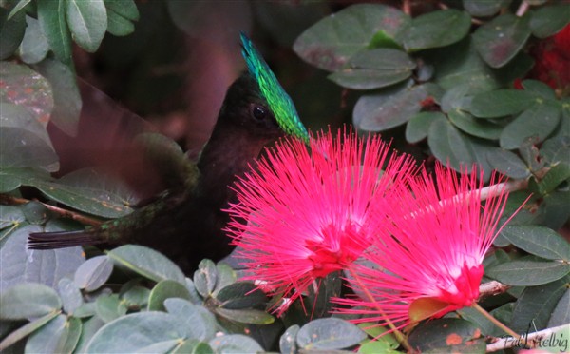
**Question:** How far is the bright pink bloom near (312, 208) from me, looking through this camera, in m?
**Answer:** 0.272 m

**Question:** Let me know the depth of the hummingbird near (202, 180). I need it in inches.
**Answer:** 12.7 in

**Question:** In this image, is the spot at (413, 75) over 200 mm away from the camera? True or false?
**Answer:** true

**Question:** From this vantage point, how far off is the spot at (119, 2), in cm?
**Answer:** 33.5 cm

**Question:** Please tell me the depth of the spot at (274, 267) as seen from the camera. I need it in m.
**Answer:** 0.272 m

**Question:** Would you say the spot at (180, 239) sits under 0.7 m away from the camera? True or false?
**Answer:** true

